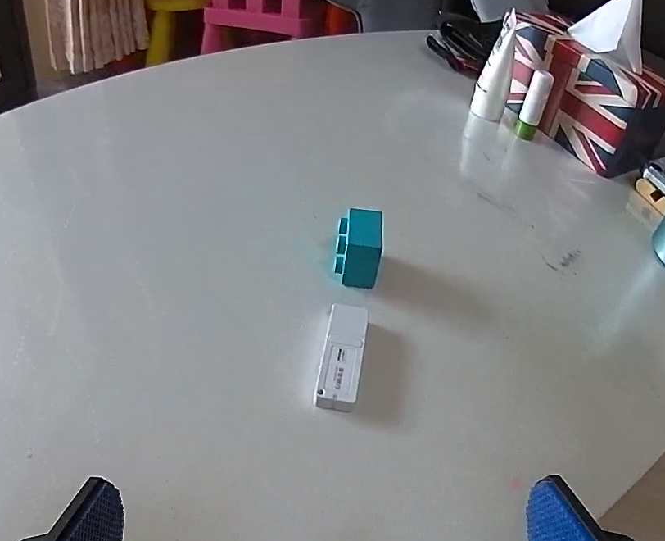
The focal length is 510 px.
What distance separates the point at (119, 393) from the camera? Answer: Approximately 22.3 cm.
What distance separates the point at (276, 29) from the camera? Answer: Approximately 110.6 cm.
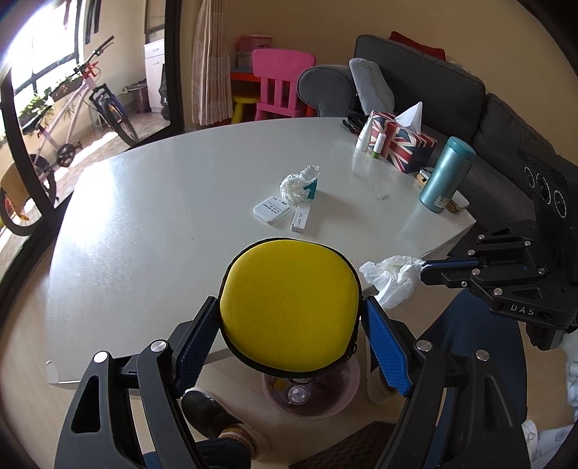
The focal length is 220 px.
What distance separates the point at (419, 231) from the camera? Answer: Approximately 35.3 cm.
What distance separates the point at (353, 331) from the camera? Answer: Approximately 9.9 cm.
